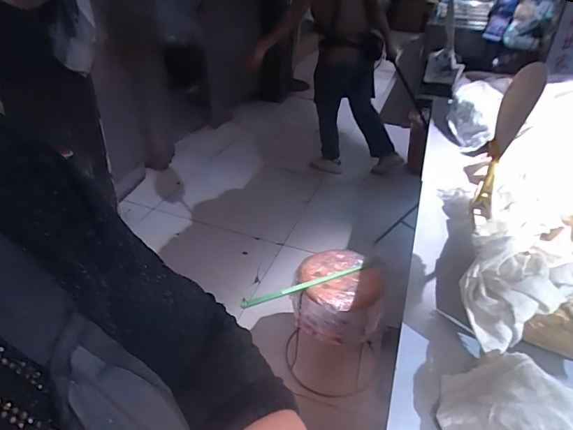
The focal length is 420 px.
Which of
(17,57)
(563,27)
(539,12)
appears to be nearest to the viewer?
(17,57)

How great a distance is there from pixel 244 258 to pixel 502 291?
1.923 meters

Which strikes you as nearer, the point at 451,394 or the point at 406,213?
the point at 451,394

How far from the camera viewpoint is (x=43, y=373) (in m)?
0.147

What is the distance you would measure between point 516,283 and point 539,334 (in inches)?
4.17

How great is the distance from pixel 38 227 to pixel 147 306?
0.092 meters

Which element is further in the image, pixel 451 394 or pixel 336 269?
pixel 336 269

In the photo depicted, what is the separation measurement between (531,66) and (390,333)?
1.238 meters

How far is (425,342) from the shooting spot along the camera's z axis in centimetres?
71.6

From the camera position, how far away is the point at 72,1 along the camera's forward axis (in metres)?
1.515

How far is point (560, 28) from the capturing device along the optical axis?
7.444ft

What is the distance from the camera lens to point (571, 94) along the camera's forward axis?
1.114m

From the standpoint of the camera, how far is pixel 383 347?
167.3cm

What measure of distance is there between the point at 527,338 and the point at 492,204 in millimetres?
252

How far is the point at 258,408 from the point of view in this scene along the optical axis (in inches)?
11.57

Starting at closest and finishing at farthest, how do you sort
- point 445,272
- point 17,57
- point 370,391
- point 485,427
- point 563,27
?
point 485,427 → point 445,272 → point 17,57 → point 370,391 → point 563,27

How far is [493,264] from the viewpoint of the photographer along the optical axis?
24.92 inches

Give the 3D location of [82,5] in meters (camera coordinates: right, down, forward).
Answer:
(-0.741, -0.759, 1.508)

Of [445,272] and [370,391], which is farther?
[370,391]

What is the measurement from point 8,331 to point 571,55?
8.826ft

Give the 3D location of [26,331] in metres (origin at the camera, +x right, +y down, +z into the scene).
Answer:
(-0.093, 0.042, 0.149)

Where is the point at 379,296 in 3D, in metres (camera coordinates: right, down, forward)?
(0.312, 0.272, 1.390)

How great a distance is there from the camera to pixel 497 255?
634 mm
